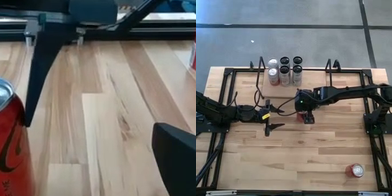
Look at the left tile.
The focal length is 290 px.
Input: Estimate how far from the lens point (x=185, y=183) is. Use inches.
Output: 3.6 inches
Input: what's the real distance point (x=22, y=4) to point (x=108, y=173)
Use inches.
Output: 7.9 inches
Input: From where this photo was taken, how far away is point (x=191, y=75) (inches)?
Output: 20.0 inches
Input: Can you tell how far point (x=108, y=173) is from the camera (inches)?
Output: 12.4 inches
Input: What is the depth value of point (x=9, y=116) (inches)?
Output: 7.7 inches
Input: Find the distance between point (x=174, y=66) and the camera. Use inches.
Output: 21.1 inches
